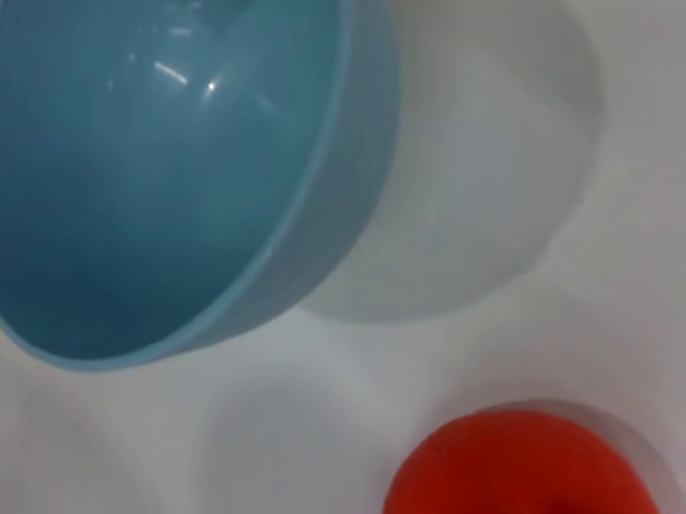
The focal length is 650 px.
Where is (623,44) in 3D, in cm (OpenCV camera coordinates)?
(9.0, -7.1, 21.6)

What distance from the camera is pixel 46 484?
278 mm

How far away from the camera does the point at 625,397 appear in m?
0.198

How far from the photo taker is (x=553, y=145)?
21.9 cm

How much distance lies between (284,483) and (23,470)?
0.421 feet

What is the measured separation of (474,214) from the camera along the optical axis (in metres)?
0.225

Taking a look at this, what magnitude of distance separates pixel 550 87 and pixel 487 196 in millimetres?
43

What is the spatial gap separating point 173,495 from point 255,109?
0.498 feet

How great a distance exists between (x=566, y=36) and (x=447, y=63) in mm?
41

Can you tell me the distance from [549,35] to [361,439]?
0.155m

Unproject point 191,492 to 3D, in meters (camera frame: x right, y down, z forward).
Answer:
(-0.061, 0.089, 0.250)

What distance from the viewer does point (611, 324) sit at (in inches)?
7.99

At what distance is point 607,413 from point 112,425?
7.52 inches

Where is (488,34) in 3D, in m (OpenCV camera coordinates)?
(0.049, -0.080, 0.235)

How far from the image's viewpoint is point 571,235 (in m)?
0.212

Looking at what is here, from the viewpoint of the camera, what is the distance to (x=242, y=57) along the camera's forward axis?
0.246 metres

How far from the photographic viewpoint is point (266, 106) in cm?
24.4

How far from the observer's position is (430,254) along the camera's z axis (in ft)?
0.750
